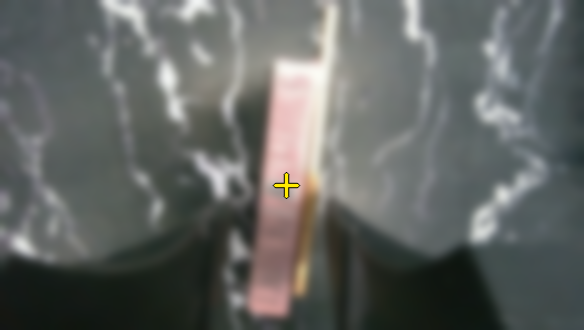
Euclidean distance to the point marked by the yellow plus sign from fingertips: 1.2 cm
